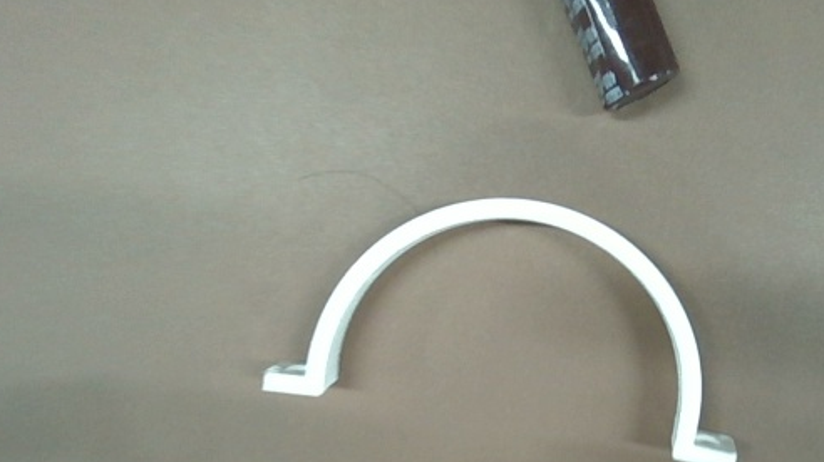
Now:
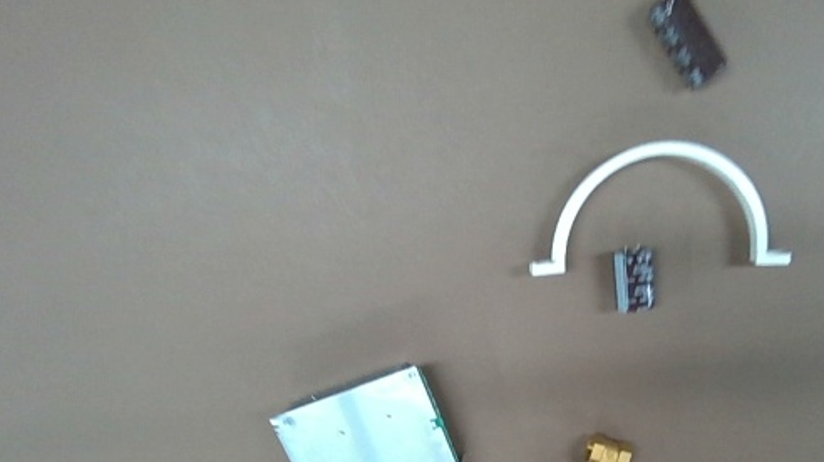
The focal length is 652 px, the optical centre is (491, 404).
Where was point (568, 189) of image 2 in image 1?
[361, 248]
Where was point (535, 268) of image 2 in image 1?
[270, 378]
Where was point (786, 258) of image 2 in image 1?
[728, 460]
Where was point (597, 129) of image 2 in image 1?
[430, 150]
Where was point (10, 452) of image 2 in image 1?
out of view
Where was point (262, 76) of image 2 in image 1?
out of view
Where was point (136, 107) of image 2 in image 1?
out of view
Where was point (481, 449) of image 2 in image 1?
out of view
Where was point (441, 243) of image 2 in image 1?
[137, 292]
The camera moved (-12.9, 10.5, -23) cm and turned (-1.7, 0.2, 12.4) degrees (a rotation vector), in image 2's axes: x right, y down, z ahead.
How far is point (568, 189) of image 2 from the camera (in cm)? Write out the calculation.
In image 1: (361, 248)
Lens distortion: small
Corrected for the turn = (361, 248) rotated by (1.7, -0.2, -12.4) degrees = (325, 260)
Shift in x = 325 − 568 = -243 px
Pixels from centre = 325 − 491 = -166 px
Depth = (focal length × move right − pixels from centre × move ahead) ÷ shift = (652 × (-12.9) − (-166) × (-23)) ÷ (-243) = (-8410.8 − 3818) ÷ (-243) = -12228.8 ÷ (-243) = 50.3 cm
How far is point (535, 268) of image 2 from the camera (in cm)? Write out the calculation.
In image 1: (270, 378)
Lens distortion: small
Corrected for the turn = (270, 378) rotated by (1.7, -0.2, -12.4) degrees = (265, 407)
Shift in x = 265 − 535 = -270 px
Pixels from centre = 265 − 491 = -226 px
Depth = (focal length × move right − pixels from centre × move ahead) ÷ shift = (652 × (-12.9) − (-226) × (-23)) ÷ (-270) = (-8410.8 − 5198) ÷ (-270) = -13608.8 ÷ (-270) = 50.4 cm
